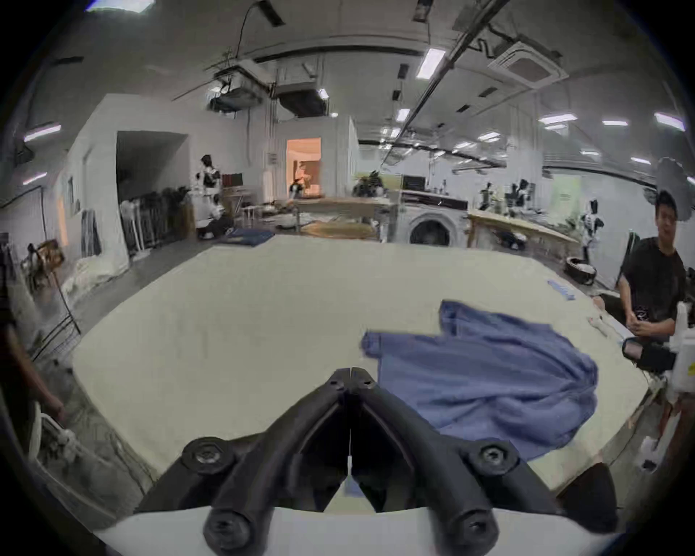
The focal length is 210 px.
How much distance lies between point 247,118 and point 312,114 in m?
1.938

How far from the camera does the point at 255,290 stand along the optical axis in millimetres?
547

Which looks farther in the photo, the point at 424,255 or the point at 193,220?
the point at 193,220

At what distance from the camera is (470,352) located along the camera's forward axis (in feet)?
1.140

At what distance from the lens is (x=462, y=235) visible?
1.512m

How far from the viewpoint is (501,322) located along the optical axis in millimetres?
424

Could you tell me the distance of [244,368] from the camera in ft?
1.003

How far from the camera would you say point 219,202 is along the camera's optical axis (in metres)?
3.133

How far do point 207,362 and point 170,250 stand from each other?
382.8 cm

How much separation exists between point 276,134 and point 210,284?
21.880 feet

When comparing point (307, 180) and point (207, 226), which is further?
point (307, 180)

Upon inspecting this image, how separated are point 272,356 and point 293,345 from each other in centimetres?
4.7

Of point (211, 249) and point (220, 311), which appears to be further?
point (211, 249)

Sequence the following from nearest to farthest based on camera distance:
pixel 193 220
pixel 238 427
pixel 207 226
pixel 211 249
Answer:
pixel 238 427, pixel 211 249, pixel 207 226, pixel 193 220

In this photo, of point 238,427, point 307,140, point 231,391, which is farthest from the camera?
point 307,140

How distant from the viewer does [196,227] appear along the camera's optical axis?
9.694 feet

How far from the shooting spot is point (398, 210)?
149.0 centimetres

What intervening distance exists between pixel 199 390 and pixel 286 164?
6771mm

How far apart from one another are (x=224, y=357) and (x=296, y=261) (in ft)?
1.632

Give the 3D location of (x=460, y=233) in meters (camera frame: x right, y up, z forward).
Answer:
(0.925, 0.371, 1.510)

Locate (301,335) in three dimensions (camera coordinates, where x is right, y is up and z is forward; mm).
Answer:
(-93, -114, 398)

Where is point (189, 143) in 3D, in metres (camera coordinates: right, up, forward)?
(-3.503, 2.993, 3.020)

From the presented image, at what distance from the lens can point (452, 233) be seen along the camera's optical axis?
4.998 ft
